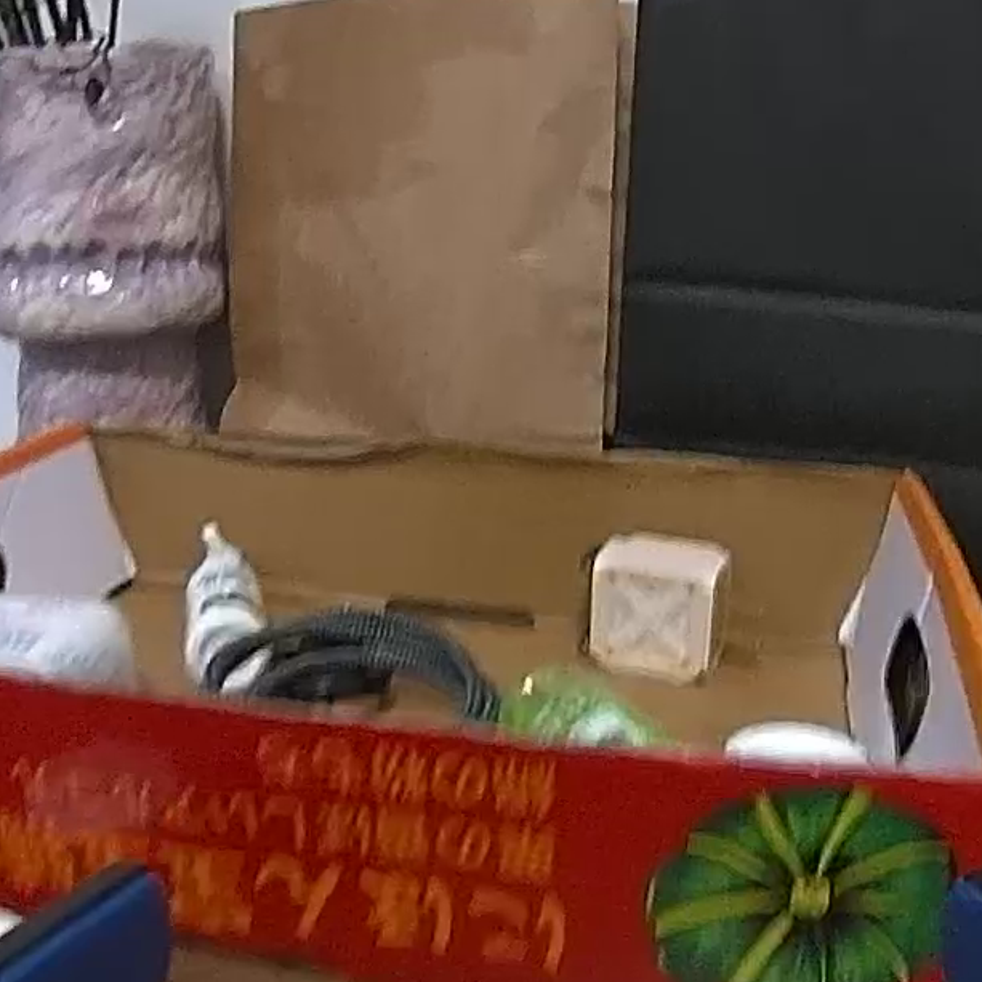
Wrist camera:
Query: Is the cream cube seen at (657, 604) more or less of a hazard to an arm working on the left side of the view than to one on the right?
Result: less
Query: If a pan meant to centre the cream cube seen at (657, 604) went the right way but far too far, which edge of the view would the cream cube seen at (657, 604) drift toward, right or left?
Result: left
